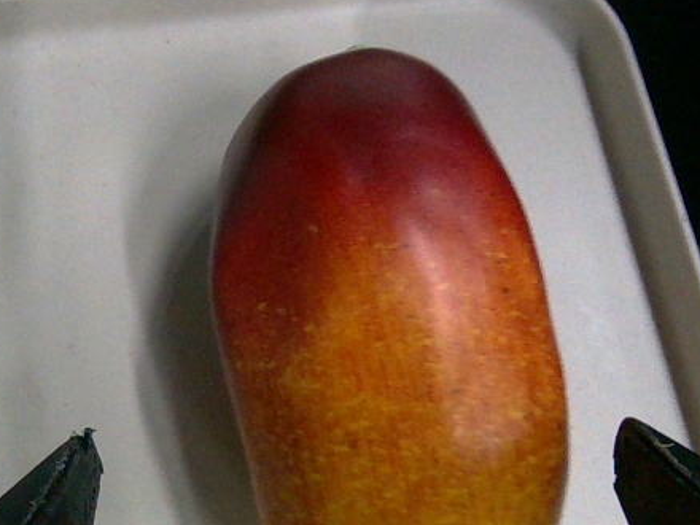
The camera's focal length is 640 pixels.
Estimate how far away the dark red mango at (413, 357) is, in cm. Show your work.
Actual size ≈ 5.1 cm
Edges: (233, 397), (552, 328)
Size in the image = √((552 − 233)² + (397 − 328)²) = 326 px
Distance = focal length × actual size ÷ size in the image = 640 × 5.1 ÷ 326 = 10.0 cm
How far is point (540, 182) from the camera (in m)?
0.17
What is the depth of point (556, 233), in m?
0.16
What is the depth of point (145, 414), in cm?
14.8
